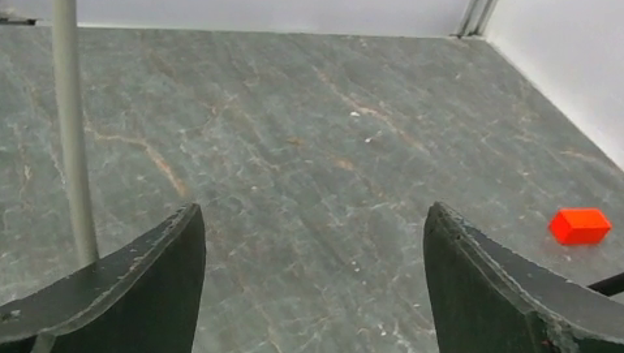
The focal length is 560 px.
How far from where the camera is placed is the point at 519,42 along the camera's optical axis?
2.863 ft

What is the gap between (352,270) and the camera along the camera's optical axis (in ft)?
1.557

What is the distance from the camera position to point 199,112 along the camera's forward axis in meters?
0.586

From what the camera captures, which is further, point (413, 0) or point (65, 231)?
point (413, 0)

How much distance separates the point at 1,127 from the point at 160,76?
6.76 inches

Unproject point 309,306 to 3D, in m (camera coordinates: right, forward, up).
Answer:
(-0.002, 0.437, -0.099)

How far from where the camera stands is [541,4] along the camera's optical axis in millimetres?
825

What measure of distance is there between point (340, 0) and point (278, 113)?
318 millimetres

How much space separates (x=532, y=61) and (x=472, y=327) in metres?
0.831

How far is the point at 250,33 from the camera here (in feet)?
2.423

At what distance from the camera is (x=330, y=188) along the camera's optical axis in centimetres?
54.4

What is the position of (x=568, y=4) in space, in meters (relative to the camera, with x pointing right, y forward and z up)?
(0.364, 0.779, 0.244)

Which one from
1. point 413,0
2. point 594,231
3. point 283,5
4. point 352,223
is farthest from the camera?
point 413,0

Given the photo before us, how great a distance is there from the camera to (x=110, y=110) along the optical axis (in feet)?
1.826

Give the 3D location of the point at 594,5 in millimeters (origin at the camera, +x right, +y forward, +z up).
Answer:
(383, 742, 231)

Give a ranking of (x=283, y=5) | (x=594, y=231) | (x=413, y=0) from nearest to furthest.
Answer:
(x=594, y=231) → (x=283, y=5) → (x=413, y=0)

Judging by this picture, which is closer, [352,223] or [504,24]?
[352,223]

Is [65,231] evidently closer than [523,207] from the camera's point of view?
Yes

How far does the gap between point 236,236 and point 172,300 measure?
0.362 meters

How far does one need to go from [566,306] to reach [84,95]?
0.560 meters

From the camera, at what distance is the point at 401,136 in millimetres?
637

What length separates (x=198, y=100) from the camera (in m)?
0.602

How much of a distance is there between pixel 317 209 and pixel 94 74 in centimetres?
28.3
